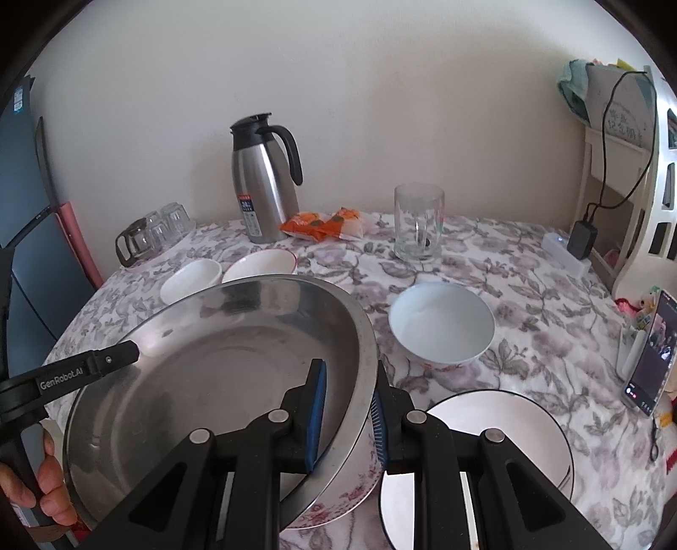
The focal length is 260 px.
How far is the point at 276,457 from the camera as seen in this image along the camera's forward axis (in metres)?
0.063

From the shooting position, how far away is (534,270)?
14.19 inches

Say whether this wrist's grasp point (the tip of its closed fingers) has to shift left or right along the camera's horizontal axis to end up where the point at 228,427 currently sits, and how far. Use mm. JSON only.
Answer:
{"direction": "left", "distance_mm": 71}

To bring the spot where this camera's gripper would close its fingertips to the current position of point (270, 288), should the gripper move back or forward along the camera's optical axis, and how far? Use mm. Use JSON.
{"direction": "forward", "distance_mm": 63}

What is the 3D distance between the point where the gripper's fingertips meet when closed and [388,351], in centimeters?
17.3

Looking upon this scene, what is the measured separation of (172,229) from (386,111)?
0.626 m

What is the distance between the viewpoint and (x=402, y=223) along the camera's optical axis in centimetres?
38.6

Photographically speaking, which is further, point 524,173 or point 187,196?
point 187,196

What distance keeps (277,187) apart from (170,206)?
0.440 meters

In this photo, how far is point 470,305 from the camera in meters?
0.271

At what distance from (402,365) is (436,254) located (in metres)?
0.214

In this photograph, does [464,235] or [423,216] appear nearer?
[423,216]

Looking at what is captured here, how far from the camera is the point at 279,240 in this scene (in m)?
0.531

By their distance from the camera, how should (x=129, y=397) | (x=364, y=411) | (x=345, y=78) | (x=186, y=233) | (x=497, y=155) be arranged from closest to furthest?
(x=364, y=411) < (x=129, y=397) < (x=345, y=78) < (x=497, y=155) < (x=186, y=233)

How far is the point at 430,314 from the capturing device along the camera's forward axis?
0.956 feet

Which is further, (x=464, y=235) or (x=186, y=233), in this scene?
(x=186, y=233)

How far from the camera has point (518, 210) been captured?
502mm

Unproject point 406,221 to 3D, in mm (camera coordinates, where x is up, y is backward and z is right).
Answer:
(118, -379, 97)

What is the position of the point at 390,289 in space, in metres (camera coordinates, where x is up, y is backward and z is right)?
(0.013, -0.372, 0.068)

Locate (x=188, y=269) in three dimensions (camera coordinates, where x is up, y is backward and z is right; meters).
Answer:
(0.051, -0.394, -0.269)

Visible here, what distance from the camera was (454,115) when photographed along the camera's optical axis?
0.418m

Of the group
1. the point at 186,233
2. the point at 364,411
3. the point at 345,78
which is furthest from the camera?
the point at 186,233

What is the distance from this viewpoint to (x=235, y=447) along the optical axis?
0.067 m

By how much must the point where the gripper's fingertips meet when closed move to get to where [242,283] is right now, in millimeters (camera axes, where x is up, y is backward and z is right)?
(48, -70, -83)

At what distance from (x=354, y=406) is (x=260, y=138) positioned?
1.642ft

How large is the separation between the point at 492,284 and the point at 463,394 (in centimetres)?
21.4

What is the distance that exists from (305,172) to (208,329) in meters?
0.501
